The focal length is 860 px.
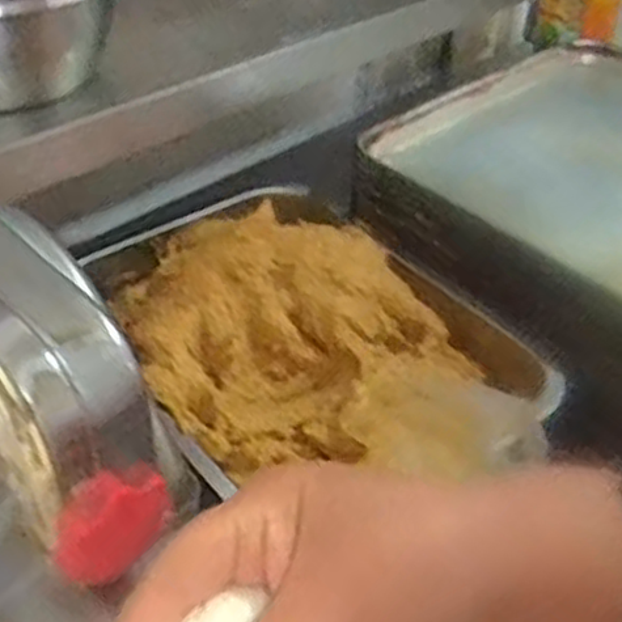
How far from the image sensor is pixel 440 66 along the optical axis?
1270mm

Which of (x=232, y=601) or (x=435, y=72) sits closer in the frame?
(x=232, y=601)

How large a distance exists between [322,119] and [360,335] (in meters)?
0.611

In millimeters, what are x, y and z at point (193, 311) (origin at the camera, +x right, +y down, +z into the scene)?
(-84, -1, 623)

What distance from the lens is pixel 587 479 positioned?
30.0cm

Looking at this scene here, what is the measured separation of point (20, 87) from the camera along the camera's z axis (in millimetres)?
607

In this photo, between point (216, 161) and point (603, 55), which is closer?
point (603, 55)

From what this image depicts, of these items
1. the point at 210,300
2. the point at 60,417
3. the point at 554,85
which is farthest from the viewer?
the point at 554,85

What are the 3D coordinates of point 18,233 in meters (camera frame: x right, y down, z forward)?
(-0.130, -0.035, 0.387)

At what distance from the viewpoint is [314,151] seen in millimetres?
1236

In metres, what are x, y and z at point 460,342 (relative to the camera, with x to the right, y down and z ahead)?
(0.116, 0.023, 0.671)

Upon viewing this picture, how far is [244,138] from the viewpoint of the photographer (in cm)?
115.0

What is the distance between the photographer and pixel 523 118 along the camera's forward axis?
85.6 cm

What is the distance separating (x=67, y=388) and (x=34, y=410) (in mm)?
14

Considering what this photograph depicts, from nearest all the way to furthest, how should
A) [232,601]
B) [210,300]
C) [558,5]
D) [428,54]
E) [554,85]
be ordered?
1. [232,601]
2. [210,300]
3. [554,85]
4. [558,5]
5. [428,54]

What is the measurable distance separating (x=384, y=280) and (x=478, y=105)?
0.942 ft

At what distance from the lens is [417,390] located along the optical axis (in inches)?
23.37

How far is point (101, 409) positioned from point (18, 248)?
89 millimetres

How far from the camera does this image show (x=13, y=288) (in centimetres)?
34.8

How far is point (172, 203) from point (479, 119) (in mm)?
501

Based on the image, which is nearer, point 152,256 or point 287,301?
point 287,301

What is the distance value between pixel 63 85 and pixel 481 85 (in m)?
0.438

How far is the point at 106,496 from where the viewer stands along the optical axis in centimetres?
31.6
